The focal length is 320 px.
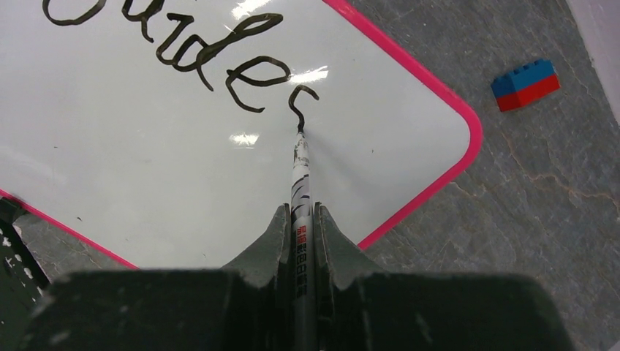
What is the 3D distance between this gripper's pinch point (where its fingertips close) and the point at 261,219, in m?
0.076

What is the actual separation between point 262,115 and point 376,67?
0.215 ft

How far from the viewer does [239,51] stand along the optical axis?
16.1 cm

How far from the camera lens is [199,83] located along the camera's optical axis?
175 millimetres

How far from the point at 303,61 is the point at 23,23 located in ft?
0.538

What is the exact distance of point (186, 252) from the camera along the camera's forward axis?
0.255m

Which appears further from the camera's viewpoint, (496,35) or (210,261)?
(496,35)

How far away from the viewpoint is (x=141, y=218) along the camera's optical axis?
0.805 feet

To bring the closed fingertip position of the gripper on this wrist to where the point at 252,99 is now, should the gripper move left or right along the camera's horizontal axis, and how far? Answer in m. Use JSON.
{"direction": "left", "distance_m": 0.029}

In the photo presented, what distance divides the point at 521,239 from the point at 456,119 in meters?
0.345

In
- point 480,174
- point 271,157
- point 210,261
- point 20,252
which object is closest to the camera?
point 271,157

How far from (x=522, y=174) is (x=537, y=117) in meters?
0.080

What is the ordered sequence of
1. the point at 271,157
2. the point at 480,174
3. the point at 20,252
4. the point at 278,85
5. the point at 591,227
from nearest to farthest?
the point at 278,85 < the point at 271,157 < the point at 20,252 < the point at 480,174 < the point at 591,227

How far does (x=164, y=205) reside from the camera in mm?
231

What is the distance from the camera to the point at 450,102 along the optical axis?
0.517 ft

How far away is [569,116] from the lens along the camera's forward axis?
432mm

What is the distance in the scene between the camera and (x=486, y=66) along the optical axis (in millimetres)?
402

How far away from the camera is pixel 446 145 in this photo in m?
0.167

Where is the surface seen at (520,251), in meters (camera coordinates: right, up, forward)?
(0.280, -0.099, 0.413)

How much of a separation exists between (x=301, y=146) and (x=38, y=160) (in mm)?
212

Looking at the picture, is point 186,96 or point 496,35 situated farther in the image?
point 496,35

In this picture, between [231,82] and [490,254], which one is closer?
[231,82]

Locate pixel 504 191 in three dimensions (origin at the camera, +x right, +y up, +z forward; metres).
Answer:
(0.254, -0.019, 0.407)

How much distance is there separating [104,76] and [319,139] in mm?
133

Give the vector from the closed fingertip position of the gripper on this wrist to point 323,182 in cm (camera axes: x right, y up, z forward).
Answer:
(1.1, 1.3, 4.1)

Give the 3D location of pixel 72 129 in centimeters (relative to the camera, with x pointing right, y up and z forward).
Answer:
(-16.1, 3.2, 21.3)

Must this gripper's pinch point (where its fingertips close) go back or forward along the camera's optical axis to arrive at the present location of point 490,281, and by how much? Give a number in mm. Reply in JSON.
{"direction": "back", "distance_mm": 115}
